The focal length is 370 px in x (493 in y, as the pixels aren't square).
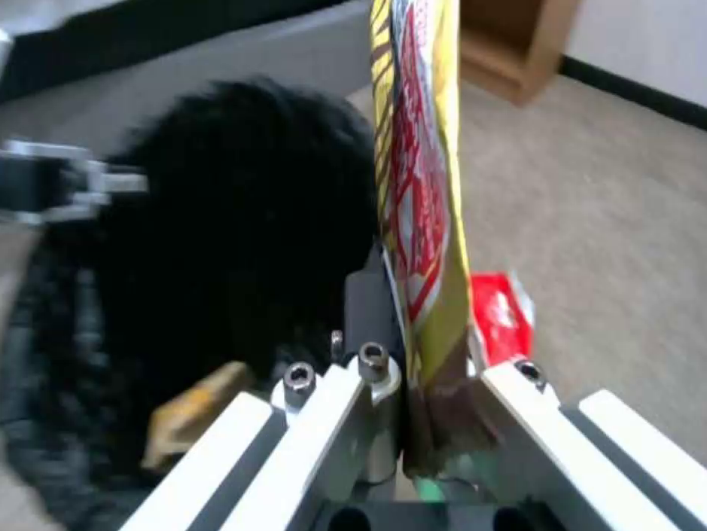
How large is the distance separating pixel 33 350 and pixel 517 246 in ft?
2.452

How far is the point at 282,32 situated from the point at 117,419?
792 millimetres

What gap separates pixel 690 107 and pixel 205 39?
1.342 meters

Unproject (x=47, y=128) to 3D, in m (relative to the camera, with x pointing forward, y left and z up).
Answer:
(0.680, 0.570, 0.191)

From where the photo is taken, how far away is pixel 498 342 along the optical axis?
0.566 meters

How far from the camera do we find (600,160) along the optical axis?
3.147 feet

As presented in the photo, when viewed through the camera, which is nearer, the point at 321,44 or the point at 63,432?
the point at 63,432

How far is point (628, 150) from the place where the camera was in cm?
99.0

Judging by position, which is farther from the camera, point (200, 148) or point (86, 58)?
point (86, 58)

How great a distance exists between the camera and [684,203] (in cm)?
86.0

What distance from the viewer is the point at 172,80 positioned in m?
0.776

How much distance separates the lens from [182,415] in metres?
0.289

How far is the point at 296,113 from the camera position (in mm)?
303

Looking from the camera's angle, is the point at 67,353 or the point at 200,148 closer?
the point at 67,353

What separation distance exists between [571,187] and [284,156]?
2.657 feet

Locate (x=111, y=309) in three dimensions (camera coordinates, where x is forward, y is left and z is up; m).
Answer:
(0.288, 0.191, -0.026)

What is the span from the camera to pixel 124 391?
0.286 m

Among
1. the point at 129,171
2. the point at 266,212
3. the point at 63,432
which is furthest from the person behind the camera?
the point at 266,212

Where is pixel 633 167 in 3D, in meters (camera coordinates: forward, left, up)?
(0.942, -0.725, 0.190)

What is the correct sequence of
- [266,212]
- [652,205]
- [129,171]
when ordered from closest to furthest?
[129,171] → [266,212] → [652,205]

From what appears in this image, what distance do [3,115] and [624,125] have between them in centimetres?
147.2

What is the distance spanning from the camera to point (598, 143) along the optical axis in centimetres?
100.5

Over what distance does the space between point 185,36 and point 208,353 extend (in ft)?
2.015
